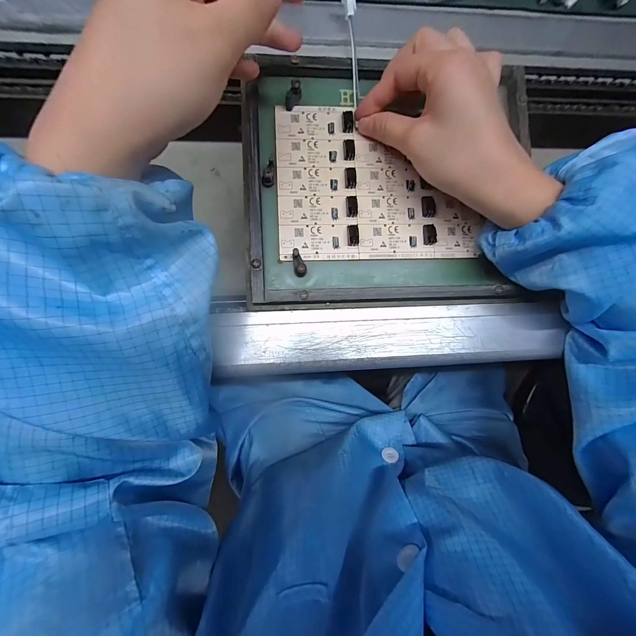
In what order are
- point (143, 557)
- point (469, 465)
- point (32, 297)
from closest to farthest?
1. point (32, 297)
2. point (143, 557)
3. point (469, 465)

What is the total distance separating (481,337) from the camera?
9.25 inches

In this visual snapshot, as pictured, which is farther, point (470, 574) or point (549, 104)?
point (549, 104)

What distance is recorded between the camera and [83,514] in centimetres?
15.2

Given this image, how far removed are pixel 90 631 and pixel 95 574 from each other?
2.3 centimetres

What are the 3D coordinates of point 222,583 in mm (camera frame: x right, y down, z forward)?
(-68, 190, 208)

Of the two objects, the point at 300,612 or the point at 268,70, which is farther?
the point at 268,70

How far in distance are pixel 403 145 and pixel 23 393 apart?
265mm

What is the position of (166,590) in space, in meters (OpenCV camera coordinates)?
(-0.089, 0.159, 0.169)

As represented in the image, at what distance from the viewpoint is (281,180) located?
0.778ft

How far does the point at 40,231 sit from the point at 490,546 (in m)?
0.32

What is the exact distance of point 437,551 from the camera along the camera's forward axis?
0.21 metres

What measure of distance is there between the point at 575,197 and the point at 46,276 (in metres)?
0.28

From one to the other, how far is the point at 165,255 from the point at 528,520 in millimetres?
305

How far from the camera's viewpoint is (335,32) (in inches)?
9.39

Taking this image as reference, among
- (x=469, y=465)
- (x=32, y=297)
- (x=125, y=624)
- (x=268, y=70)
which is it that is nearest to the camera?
(x=32, y=297)

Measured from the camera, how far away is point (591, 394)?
0.21 metres

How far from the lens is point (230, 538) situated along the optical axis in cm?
25.3

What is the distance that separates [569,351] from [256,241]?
0.877ft

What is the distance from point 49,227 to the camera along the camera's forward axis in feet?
0.36

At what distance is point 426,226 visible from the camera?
0.805 feet

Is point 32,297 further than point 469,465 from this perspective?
No

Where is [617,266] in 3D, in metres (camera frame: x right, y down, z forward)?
(0.181, -0.031, 0.176)
